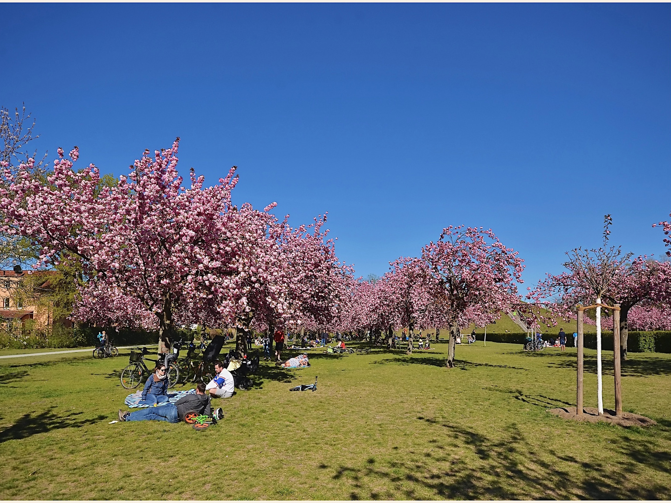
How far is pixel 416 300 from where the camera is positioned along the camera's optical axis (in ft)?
111

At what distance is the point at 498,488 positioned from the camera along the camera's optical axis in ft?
21.4

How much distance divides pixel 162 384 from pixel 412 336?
27359 millimetres

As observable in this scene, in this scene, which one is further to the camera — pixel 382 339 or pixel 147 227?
pixel 382 339

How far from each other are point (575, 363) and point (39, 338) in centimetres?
4102

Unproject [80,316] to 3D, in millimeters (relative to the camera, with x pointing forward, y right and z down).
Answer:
(38032, -20867, 5287)

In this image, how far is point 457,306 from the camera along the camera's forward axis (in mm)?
24384

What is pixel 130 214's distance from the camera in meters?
14.2

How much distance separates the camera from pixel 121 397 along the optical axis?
1370 centimetres

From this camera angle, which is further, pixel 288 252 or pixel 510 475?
pixel 288 252

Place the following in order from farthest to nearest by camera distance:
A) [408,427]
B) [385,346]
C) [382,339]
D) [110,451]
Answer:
[382,339]
[385,346]
[408,427]
[110,451]

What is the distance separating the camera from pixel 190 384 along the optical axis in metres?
16.6

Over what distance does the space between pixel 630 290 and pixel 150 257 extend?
24.4 metres

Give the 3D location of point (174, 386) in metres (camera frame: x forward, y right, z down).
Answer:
(15.60, -5.40, 4.54)

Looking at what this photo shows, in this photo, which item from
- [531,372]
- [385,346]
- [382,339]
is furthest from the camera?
[382,339]

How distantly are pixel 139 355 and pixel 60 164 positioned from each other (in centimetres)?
674

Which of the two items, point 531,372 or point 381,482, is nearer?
point 381,482

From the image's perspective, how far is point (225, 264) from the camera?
15.5 m

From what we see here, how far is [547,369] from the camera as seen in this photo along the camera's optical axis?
24515mm

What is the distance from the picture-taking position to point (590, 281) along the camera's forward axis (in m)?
12.8

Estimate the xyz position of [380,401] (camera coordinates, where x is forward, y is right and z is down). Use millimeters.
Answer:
(13735, 1315, 4439)

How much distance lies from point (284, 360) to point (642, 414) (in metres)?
20.9

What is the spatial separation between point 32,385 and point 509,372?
789 inches
